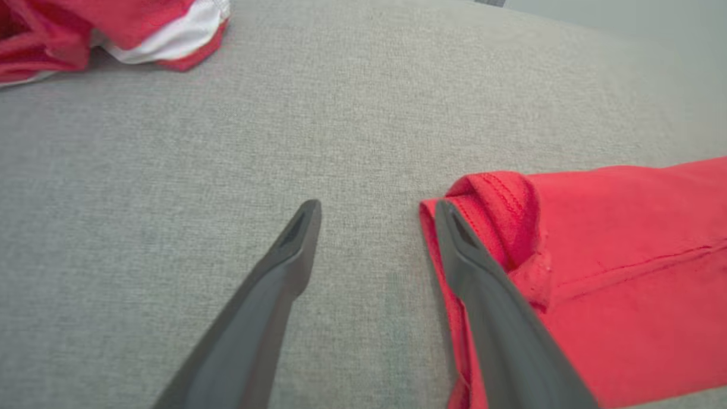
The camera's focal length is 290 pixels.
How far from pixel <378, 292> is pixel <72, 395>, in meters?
~0.136 m
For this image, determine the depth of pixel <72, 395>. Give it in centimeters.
It's about 11.5 cm away.
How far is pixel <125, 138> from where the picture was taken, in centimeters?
Maybe 16.6 cm.
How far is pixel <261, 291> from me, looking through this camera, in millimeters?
I'd say 71 mm.
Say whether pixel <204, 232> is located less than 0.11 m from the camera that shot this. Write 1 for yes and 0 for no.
0
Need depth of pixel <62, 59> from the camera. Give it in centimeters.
About 16.8 cm.
